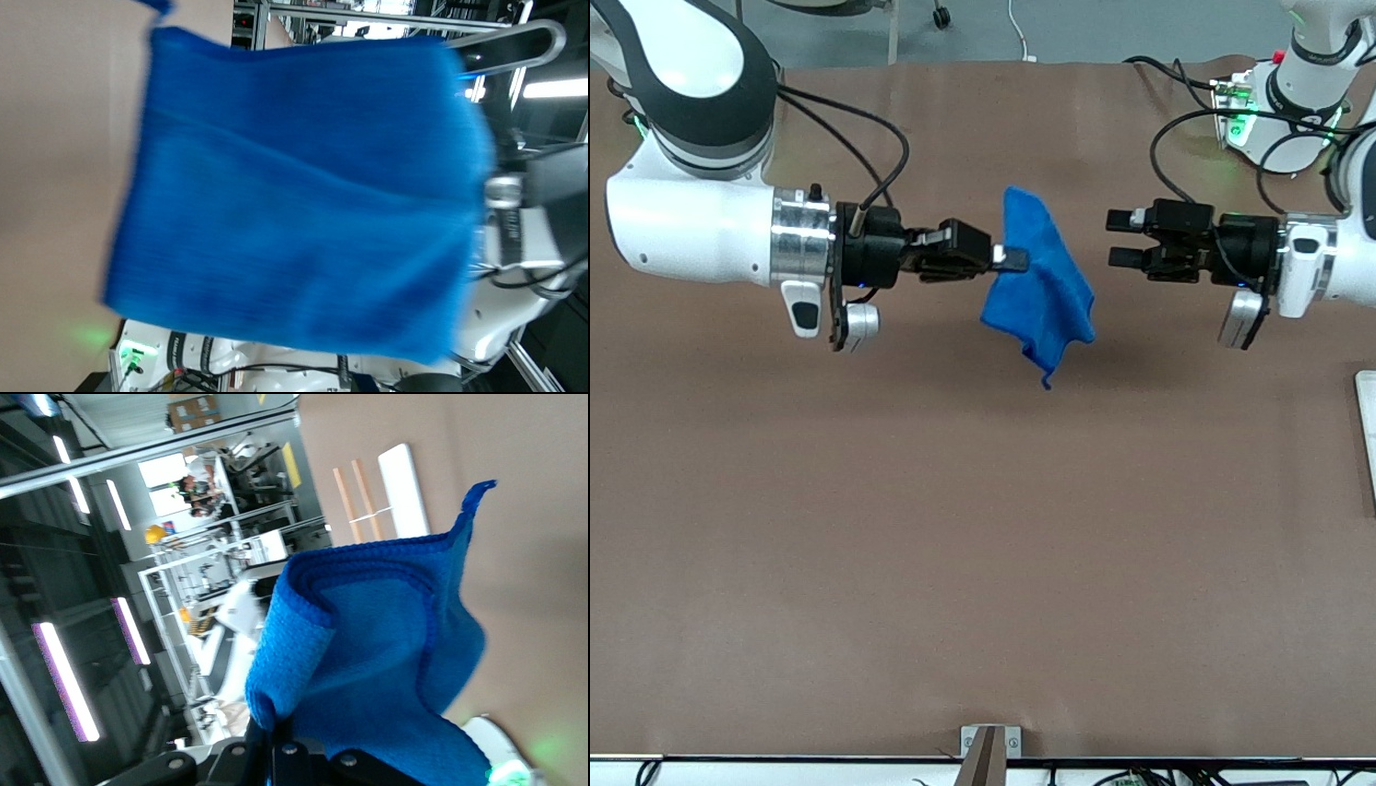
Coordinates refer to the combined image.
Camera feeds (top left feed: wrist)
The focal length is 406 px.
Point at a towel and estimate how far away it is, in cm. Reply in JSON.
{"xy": [295, 188], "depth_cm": 15.8}
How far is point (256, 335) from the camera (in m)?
0.16
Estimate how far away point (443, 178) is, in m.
0.15
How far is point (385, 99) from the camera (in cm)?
15.9
